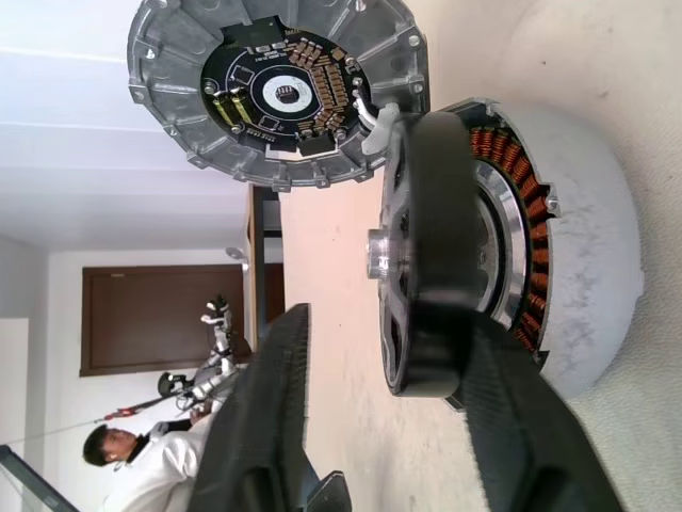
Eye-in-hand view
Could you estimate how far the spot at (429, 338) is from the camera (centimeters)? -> 8.2
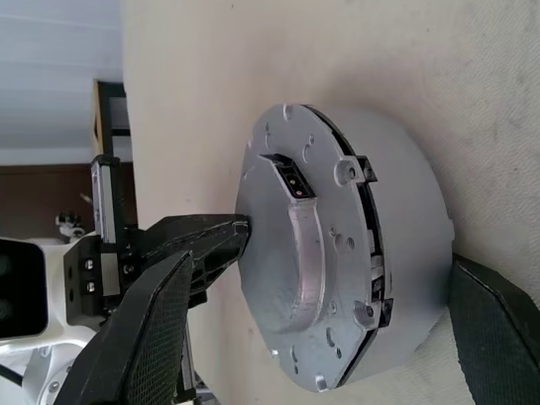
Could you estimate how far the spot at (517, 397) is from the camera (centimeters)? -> 6.7
